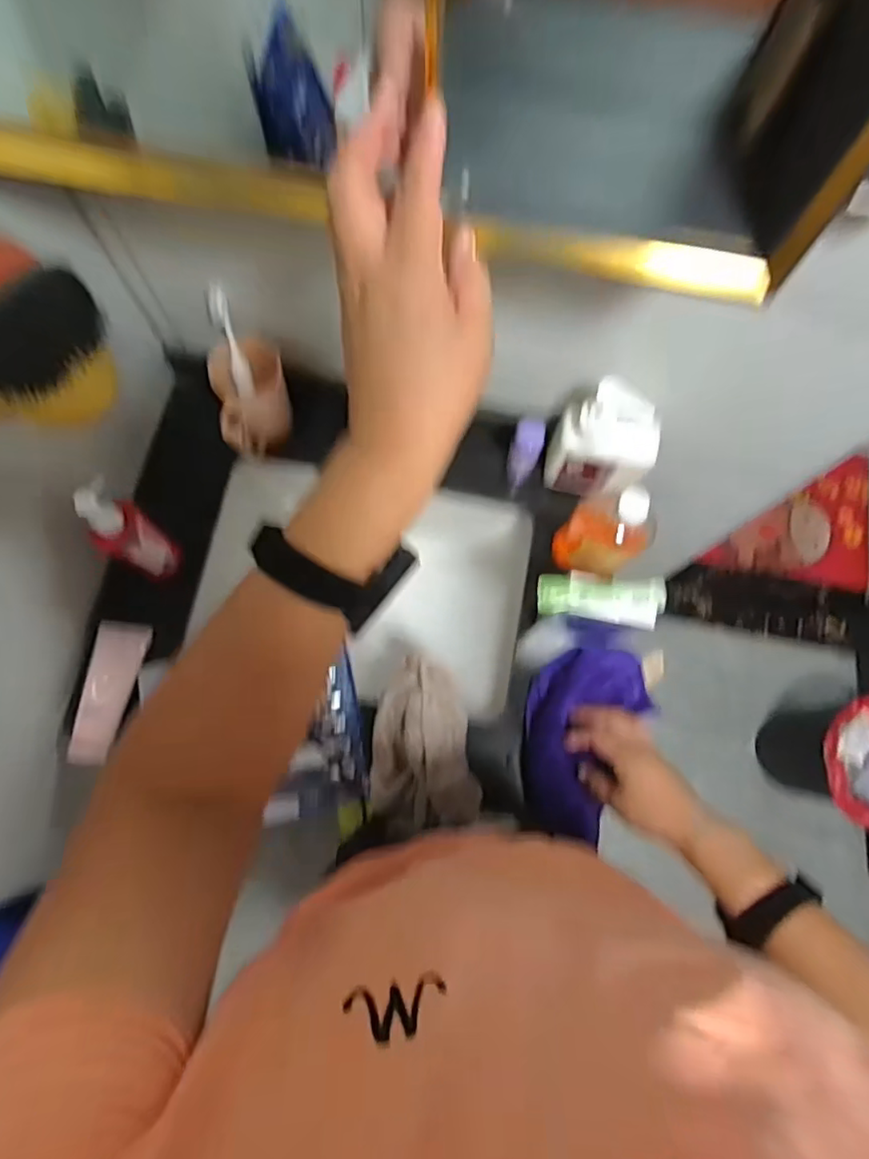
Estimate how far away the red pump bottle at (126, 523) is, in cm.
62.7
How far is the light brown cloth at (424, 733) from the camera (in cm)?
65.9
